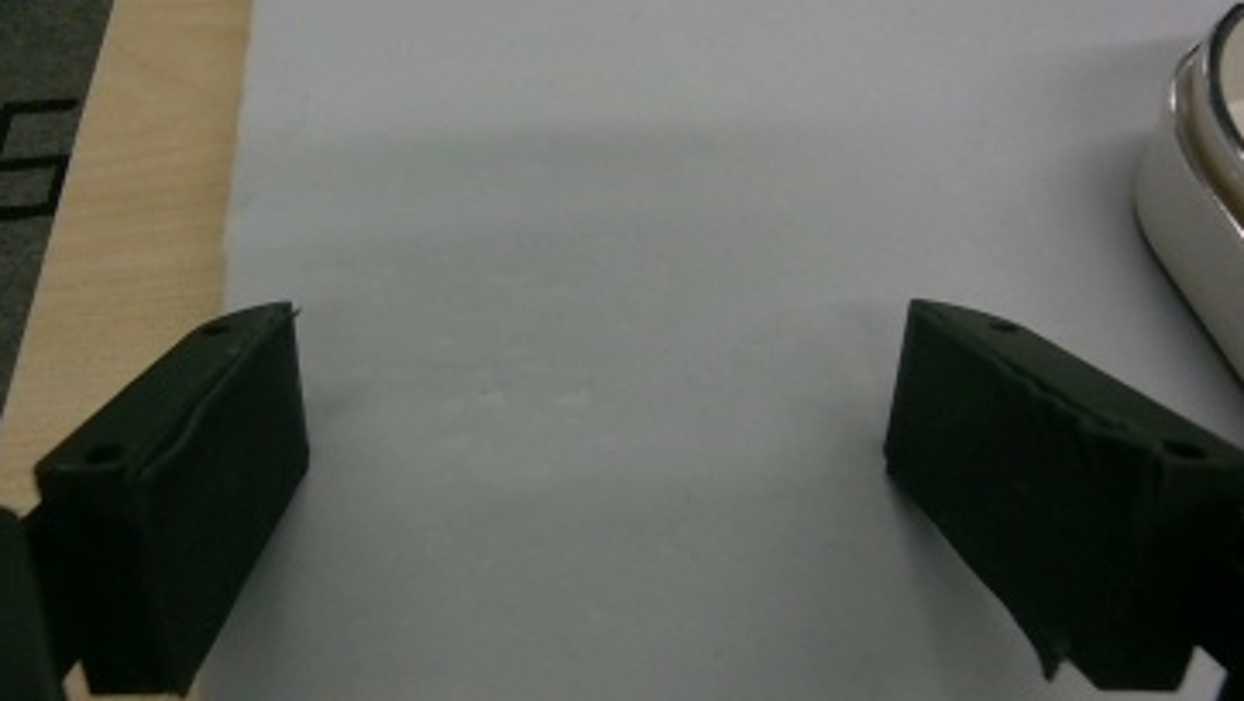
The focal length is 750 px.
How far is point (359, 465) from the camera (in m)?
0.102
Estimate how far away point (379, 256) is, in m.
0.119
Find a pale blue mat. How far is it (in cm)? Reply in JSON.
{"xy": [637, 135], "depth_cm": 13.0}
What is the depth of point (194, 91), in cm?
16.0
